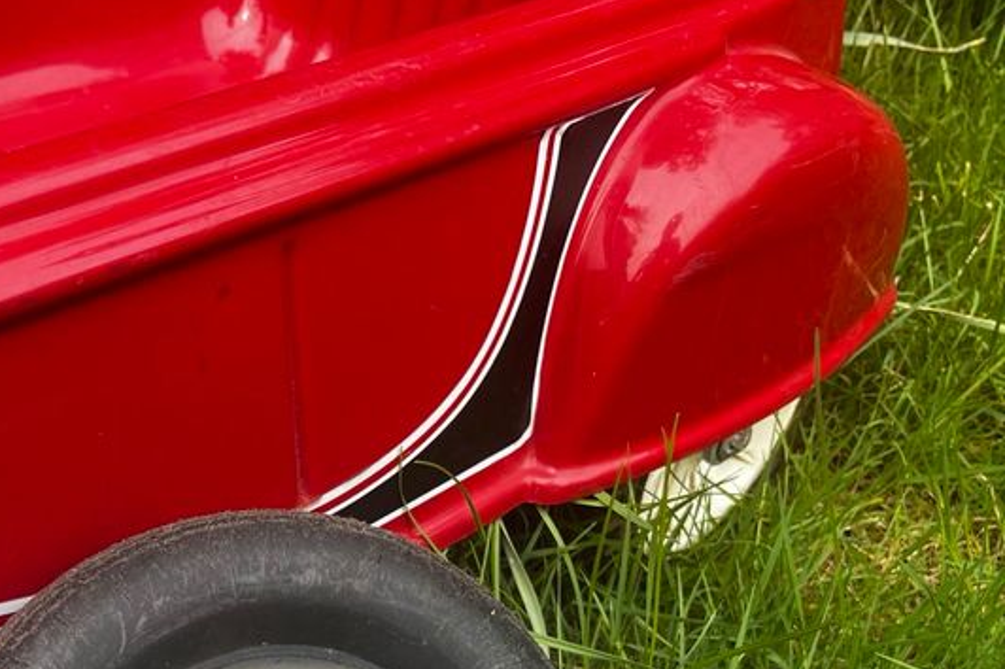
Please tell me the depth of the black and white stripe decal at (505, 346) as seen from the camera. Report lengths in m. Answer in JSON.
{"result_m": 0.845}
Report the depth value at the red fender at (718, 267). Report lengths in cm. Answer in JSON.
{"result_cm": 85.8}
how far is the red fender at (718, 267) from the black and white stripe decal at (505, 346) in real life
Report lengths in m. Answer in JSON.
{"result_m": 0.074}
